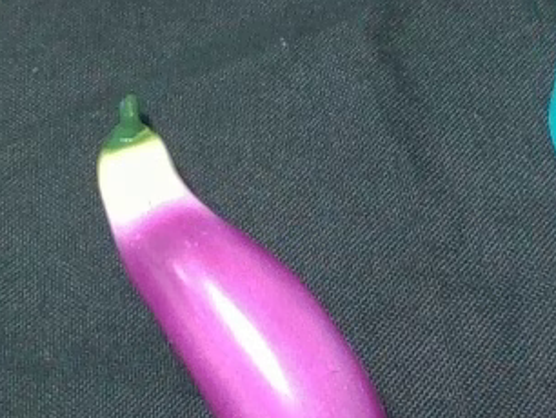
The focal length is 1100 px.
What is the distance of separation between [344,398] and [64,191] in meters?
0.157

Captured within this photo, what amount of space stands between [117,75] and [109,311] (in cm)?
11.8

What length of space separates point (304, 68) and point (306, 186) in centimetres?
6.1

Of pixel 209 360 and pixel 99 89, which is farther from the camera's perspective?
pixel 99 89

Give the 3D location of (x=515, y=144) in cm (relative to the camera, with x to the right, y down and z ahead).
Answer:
(9.4, -2.5, 45.3)

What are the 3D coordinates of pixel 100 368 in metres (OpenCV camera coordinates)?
(-0.065, 0.059, 0.403)

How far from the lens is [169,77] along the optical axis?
0.480 m

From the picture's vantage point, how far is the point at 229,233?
400mm

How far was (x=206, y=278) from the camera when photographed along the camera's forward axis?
38.3 cm

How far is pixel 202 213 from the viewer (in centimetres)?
40.9

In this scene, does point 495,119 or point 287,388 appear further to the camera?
point 495,119

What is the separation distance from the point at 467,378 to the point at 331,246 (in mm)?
73

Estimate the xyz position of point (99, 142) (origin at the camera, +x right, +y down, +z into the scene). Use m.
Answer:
(-0.075, -0.028, 0.462)

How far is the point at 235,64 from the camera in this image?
19.01 inches

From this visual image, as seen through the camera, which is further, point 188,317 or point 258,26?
point 258,26

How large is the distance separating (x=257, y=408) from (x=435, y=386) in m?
0.071

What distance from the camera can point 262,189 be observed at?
446 millimetres

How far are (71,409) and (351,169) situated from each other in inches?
5.82

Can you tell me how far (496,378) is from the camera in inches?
15.58

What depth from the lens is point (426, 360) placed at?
15.76 inches

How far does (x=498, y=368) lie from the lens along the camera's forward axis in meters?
0.398
